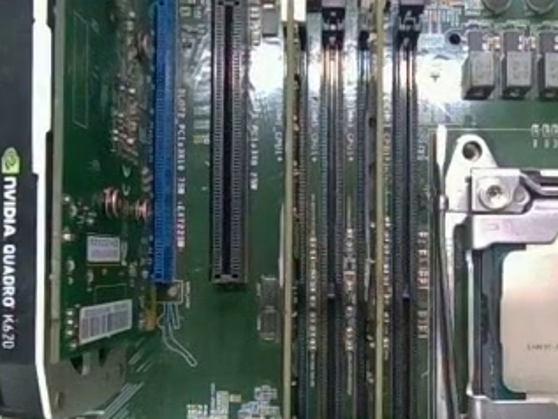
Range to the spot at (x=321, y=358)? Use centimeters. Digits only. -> 19.0
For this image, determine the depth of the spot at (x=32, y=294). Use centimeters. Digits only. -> 12.9
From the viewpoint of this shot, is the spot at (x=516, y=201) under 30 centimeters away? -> yes
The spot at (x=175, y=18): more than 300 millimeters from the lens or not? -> no
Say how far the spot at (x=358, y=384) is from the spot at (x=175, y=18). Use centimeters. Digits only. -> 11.5
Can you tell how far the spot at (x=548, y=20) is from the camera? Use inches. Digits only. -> 7.7
